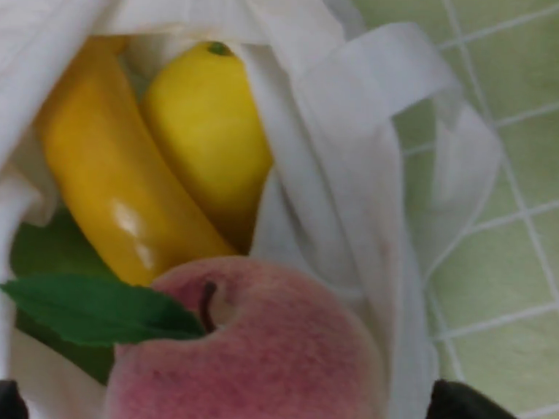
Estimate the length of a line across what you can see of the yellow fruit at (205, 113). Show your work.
True size ≈ 6.0 cm
Endpoints: (174, 58), (257, 206)
Size in pixels = √((257 - 174)² + (206 - 58)²) = 170 px
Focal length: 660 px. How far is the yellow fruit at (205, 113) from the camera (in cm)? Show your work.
Distance from the camera = focal length × true size / size in pixels = 660 × 6.0 / 170 = 23.3 cm
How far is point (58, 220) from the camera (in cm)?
22.8
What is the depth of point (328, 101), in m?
0.197
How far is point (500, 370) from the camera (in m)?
0.275
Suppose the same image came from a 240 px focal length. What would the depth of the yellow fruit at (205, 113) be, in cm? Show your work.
Distance from the camera = focal length × true size / size in pixels = 240 × 6.0 / 170 = 8.5 cm
